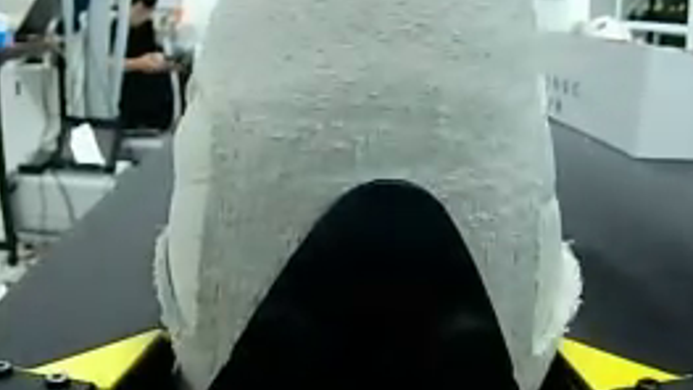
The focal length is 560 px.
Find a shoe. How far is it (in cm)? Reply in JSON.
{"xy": [367, 54], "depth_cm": 8.1}
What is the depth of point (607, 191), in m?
0.352
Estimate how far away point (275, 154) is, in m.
0.082
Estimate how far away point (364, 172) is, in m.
0.081
